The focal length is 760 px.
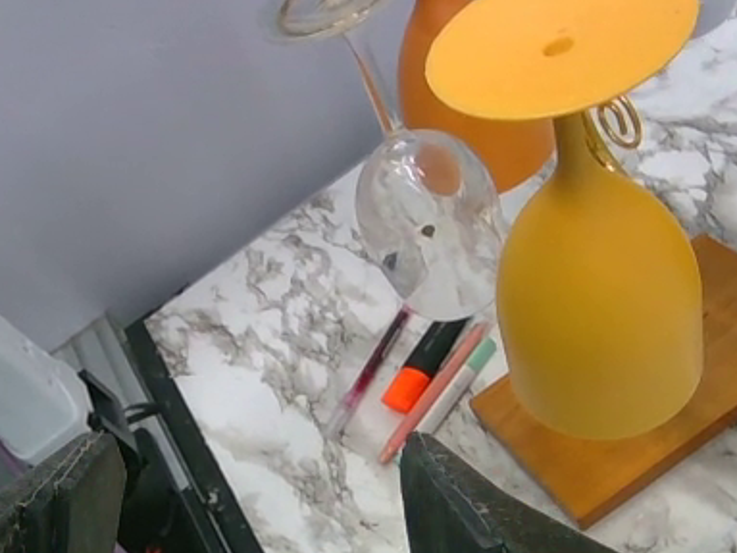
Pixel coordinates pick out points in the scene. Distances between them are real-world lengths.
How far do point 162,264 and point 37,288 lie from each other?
0.136 m

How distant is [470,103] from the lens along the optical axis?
22.6cm

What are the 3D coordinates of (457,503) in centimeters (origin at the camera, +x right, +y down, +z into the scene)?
(1.2, 3.1, 10.1)

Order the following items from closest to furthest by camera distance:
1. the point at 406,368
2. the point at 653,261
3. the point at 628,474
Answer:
the point at 653,261, the point at 628,474, the point at 406,368

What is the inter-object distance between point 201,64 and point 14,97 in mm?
178

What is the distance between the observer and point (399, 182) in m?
0.362

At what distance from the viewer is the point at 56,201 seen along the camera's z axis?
2.389ft

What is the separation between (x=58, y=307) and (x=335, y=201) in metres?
0.318

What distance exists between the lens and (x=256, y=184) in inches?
32.97

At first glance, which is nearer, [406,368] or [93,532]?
[93,532]

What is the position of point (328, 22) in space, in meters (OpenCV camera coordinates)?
(-0.016, -0.095, 0.295)

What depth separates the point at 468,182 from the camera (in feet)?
1.190

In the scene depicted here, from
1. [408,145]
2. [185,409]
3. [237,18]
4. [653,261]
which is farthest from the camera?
[237,18]

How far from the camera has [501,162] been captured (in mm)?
442

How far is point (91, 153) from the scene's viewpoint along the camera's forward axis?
2.376ft

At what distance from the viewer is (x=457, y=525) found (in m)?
0.095

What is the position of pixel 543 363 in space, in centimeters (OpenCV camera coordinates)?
(6.7, 3.4, 29.9)

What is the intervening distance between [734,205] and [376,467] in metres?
0.339

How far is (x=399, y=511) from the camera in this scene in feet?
1.745

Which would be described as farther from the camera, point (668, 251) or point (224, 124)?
point (224, 124)

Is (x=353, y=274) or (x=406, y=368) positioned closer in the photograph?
(x=406, y=368)

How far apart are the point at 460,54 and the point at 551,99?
38 millimetres

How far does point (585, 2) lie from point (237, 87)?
58.0cm
